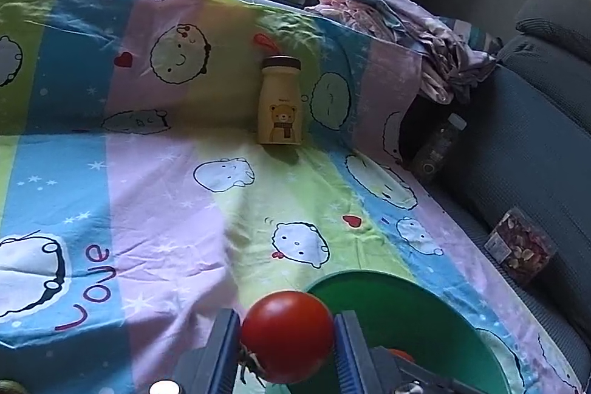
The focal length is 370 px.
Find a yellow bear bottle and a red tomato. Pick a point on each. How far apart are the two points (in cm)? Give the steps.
Yellow bear bottle: at (280, 108), depth ≈ 52.8 cm
Red tomato: at (288, 336), depth ≈ 11.2 cm
Gap across the image ≈ 20.9 cm
Depth gap = 52.8 - 11.2 = 41.6 cm
Total distance = √(gap across the image² + depth gap²) = √(20.9² + 41.6²) = 46.6 cm
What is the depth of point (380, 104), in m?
0.706
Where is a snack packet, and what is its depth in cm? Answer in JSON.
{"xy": [520, 245], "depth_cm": 57.9}
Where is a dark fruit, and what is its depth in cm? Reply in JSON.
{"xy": [13, 391], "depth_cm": 17.7}
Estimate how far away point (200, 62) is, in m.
0.502
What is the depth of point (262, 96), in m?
0.540
